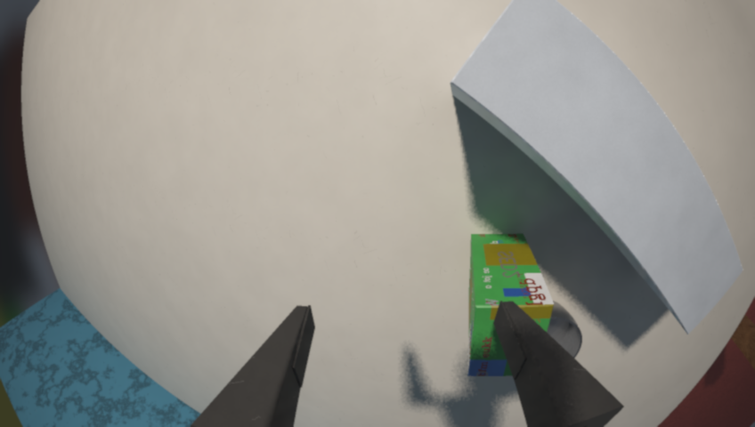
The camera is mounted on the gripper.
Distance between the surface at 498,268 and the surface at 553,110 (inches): 4.4 inches
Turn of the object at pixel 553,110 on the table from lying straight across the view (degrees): 34°
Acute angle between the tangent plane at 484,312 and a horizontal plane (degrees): 0°
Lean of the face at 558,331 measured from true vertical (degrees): 90°
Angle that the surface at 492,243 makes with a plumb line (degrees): 0°
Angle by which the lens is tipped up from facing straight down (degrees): 24°
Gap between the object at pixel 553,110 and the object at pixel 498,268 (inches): 2.0 inches
